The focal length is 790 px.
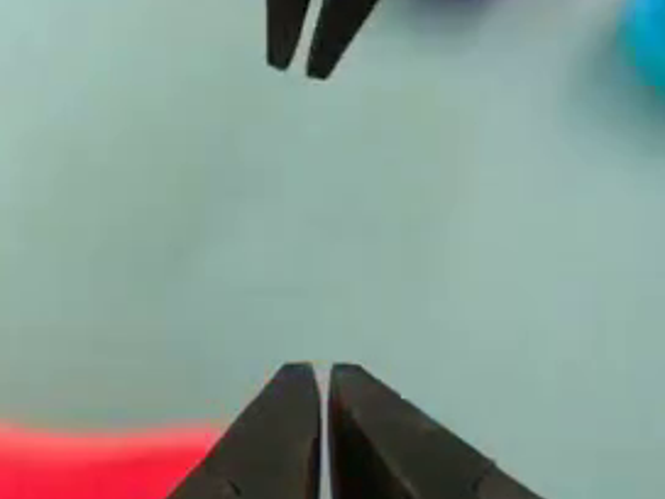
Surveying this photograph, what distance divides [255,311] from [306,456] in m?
0.18

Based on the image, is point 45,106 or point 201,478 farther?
point 45,106

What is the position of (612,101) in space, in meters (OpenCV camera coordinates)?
(0.101, -0.054, 0.300)

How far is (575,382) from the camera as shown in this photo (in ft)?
0.87

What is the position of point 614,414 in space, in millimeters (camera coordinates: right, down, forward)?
(90, 53, 265)

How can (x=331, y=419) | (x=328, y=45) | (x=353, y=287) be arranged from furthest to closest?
(x=353, y=287) → (x=328, y=45) → (x=331, y=419)

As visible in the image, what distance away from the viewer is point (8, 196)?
0.26 meters

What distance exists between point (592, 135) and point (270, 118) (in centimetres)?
11.6

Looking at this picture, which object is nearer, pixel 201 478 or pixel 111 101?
pixel 201 478

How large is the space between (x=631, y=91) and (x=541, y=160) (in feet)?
0.15

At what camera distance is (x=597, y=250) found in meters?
0.28

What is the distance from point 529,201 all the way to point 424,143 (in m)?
0.04

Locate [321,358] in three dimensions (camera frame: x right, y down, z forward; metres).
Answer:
(-0.004, 0.035, 0.255)

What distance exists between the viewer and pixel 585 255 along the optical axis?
280 millimetres

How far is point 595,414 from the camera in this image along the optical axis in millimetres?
264

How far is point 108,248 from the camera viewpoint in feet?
0.84

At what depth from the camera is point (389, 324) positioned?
10.32 inches

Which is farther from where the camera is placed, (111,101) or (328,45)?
(111,101)

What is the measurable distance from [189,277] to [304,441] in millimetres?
182

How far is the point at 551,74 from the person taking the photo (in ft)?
0.98

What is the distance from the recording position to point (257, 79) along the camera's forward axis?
281mm

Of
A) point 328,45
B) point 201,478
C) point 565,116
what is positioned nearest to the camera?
point 201,478

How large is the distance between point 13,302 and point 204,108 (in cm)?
9.2
